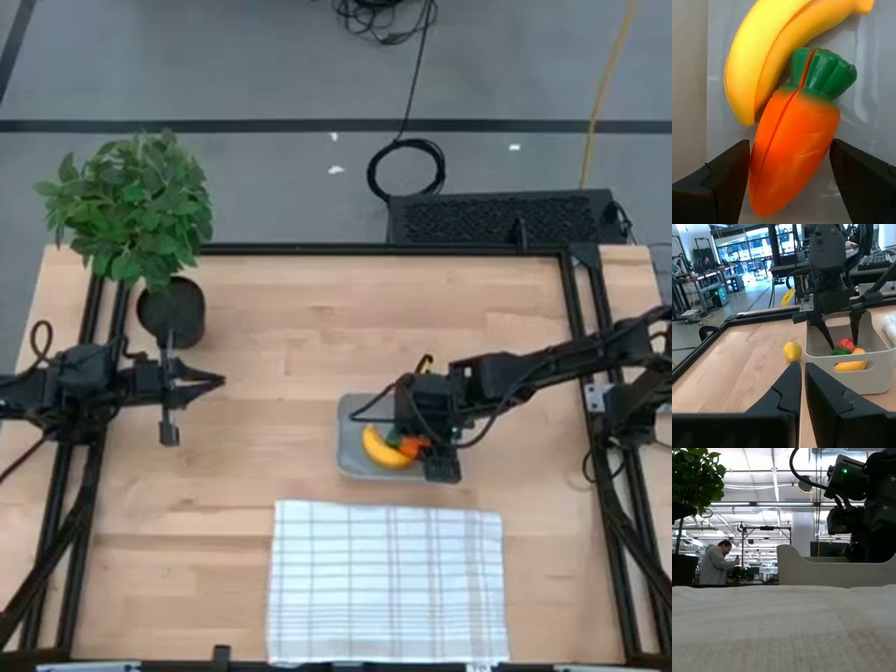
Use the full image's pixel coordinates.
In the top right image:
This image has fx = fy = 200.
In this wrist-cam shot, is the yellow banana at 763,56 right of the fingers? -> no
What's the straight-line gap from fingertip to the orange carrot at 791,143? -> roughly 2.3 cm
